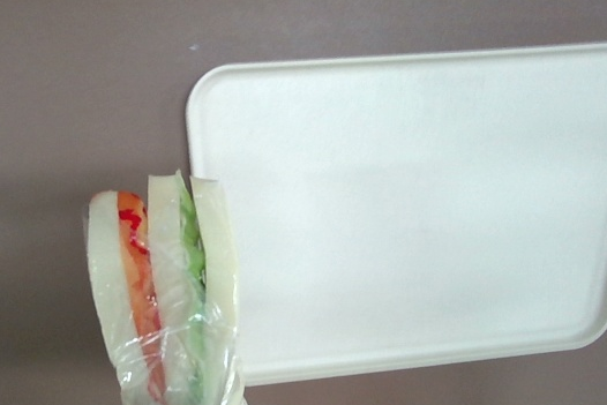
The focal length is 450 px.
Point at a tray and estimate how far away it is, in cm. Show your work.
Position in the image: (412, 210)
Edges: (396, 57), (414, 367)
Size in the image = sqrt((414 - 396)^2 + (367 - 57)^2) = 311 px
Actual size ≈ 27.6 cm
Distance from the camera = focal length * actual size / size in the image = 450 * 27.6 / 311 = 39.9 cm
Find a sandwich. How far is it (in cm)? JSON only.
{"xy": [165, 308], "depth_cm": 15.9}
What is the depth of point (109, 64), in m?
0.32
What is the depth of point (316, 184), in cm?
36.4
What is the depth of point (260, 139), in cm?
34.9
